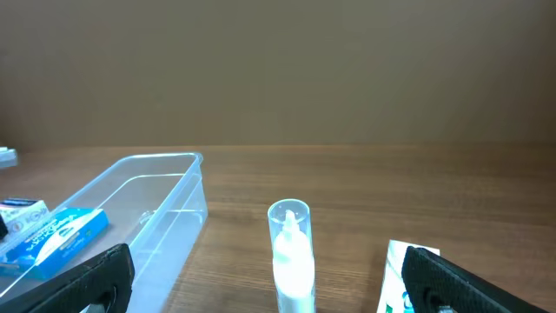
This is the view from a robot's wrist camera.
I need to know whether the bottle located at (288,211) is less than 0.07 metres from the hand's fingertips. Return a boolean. false
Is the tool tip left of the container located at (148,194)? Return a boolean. false
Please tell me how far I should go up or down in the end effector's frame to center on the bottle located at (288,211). 4.4 centimetres down.
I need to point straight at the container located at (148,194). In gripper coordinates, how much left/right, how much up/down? 19.6 centimetres left, then 16.0 centimetres down.
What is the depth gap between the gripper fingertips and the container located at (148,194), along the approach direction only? About 29.2 centimetres.
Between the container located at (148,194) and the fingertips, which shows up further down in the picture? The fingertips.
